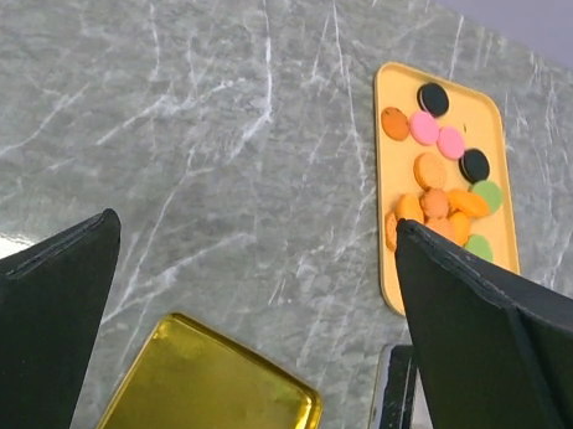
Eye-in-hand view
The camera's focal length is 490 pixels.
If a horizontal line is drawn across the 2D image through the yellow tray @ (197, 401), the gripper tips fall above it.
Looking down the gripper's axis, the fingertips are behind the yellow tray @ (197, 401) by 1 inch.
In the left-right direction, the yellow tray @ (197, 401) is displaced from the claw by 2 inches to the left.
